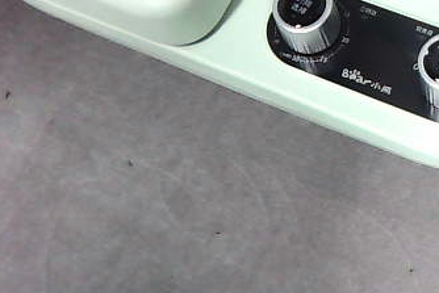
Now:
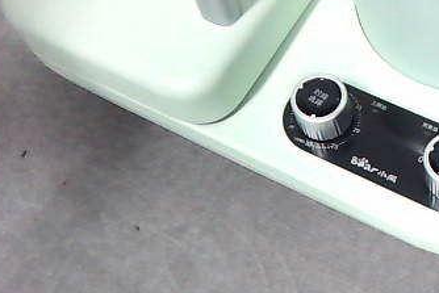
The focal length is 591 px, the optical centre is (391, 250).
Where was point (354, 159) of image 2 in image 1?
[345, 72]
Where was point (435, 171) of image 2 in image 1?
[432, 77]
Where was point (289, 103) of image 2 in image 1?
[272, 14]
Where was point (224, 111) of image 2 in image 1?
[204, 28]
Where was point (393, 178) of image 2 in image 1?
[388, 89]
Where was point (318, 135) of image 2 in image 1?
[305, 48]
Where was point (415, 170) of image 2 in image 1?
[411, 78]
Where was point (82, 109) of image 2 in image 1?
[61, 43]
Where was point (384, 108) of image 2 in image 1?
[373, 13]
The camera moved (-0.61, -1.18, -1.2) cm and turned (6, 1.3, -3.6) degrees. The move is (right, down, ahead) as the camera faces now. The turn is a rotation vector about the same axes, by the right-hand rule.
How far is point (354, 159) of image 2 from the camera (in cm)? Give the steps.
Match in image 1: (345, 72)
Lens distortion: small
Without the rotation = (345, 72) rotated by (-6, -1.3, 3.6) degrees = (342, 135)
Parallax in y = 135 - 159 = -24 px
Pixels from centre = 135 - 250 = -115 px
Depth = (focal length × move down - pixels from centre × move ahead) / parallax = (591 × (-1.18) - (-115) × (-1.2)) / (-24) = (-697.38 - 138) / (-24) = -835.38 / (-24) = 34.8 cm
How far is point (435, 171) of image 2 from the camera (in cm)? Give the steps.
Match in image 1: (432, 77)
Lens distortion: small
Without the rotation = (432, 77) rotated by (-6, -1.3, 3.6) degrees = (426, 145)
Parallax in y = 145 - 171 = -26 px
Pixels from centre = 145 - 250 = -105 px
Depth = (focal length × move down - pixels from centre × move ahead) / parallax = (591 × (-1.18) - (-105) × (-1.2)) / (-26) = (-697.38 - 126) / (-26) = -823.38 / (-26) = 31.7 cm
